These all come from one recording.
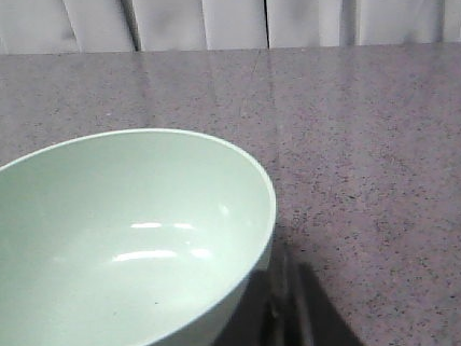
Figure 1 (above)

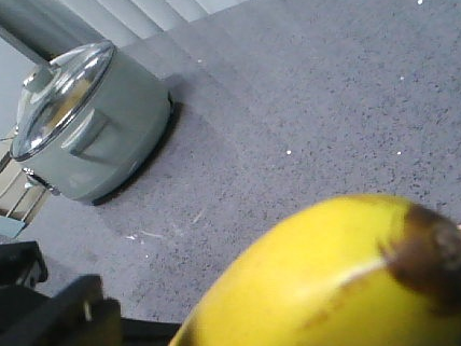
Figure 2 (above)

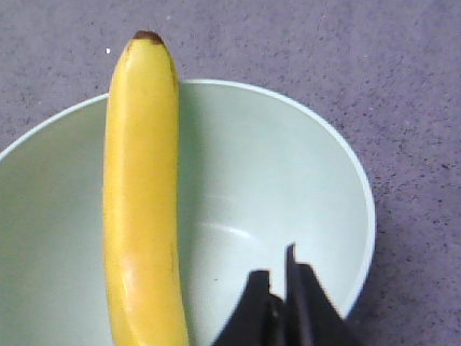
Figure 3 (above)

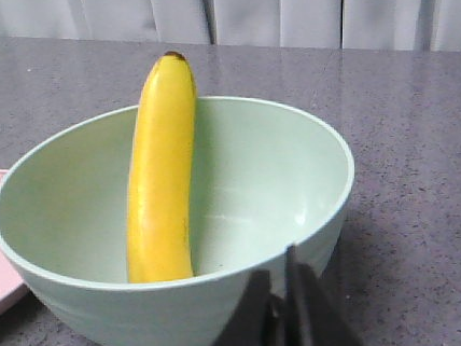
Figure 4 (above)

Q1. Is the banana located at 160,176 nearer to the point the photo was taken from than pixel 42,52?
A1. Yes.

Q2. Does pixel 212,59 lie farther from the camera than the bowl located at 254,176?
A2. Yes.

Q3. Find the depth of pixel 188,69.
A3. 36.6 centimetres.

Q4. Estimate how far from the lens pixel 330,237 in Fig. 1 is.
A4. 41.1 centimetres.

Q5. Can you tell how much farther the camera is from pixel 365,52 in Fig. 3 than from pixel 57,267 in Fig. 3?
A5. 17.4 centimetres.

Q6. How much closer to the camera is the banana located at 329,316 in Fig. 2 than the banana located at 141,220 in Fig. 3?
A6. 20.4 centimetres.

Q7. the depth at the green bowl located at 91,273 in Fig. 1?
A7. 38.7 centimetres.

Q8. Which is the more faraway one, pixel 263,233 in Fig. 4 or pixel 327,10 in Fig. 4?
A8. Pixel 327,10 in Fig. 4.

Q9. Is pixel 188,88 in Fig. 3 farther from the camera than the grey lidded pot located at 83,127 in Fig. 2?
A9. No.

